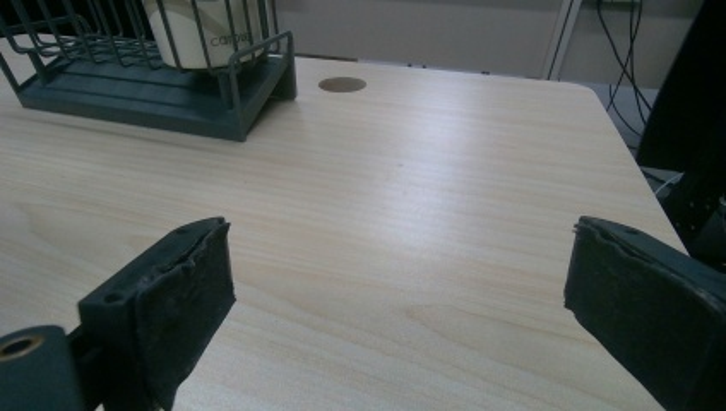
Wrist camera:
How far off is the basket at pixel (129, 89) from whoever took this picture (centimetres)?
31.5
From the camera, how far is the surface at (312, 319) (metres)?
0.154
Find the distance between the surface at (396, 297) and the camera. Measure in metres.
0.164
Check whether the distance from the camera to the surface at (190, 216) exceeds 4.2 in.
Yes
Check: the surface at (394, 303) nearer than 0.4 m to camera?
Yes
